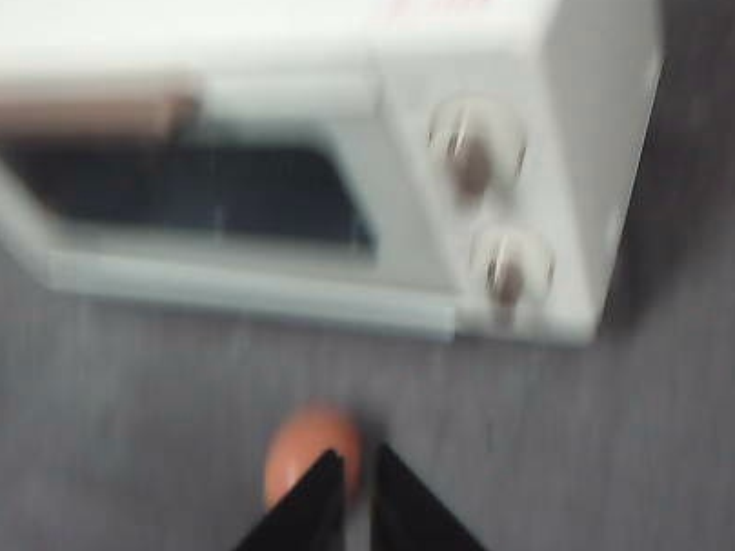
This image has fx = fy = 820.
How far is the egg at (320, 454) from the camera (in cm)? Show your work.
Physical size: about 4.6 cm
Edge pixels: (266, 458), (363, 451)
Size in pixels = sqrt((363 - 266)^2 + (458 - 451)^2) = 97 px
Depth = focal length * physical size / size in pixels = 820 * 4.6 / 97 = 38.9 cm
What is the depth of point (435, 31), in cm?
27.6
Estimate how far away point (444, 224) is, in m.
0.358
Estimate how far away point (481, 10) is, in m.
0.275
